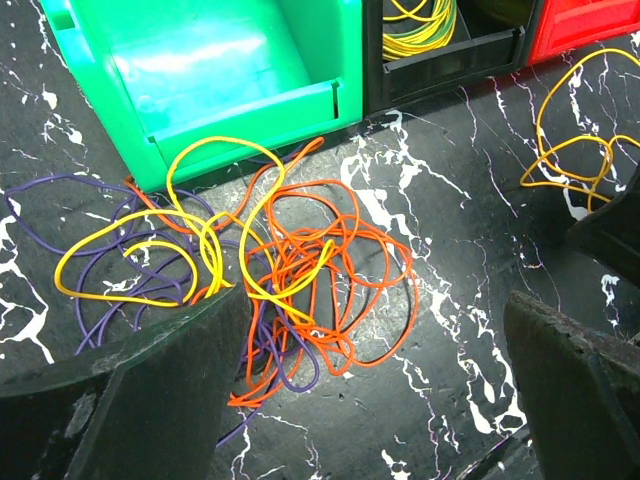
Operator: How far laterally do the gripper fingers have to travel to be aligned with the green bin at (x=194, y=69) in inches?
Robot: 4.0 inches left.
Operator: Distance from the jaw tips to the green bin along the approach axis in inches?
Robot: Approx. 5.8 inches.
